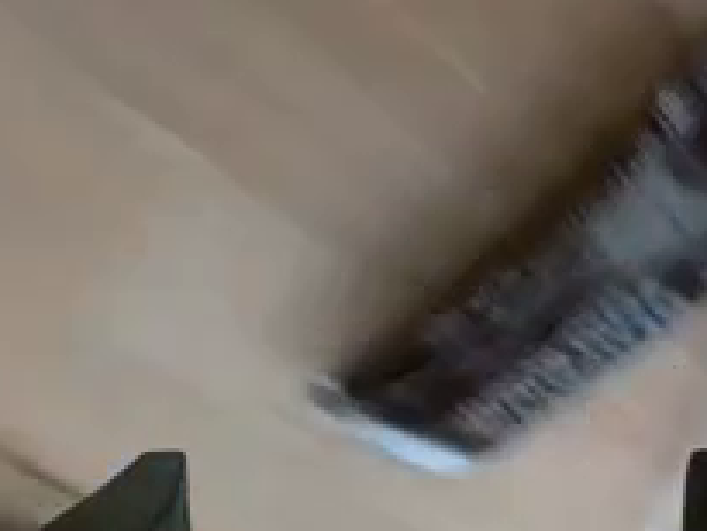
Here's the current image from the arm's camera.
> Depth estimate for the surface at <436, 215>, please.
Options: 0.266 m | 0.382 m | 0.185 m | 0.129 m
0.129 m
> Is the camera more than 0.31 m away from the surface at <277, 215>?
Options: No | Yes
No
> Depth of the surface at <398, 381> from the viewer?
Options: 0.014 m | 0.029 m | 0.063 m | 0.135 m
0.135 m
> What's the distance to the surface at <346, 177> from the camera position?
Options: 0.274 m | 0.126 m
0.126 m
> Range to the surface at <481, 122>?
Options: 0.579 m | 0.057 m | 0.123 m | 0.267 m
0.123 m
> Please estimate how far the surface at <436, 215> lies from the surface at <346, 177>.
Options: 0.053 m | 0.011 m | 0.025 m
0.011 m
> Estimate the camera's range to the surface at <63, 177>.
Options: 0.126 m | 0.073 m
0.126 m
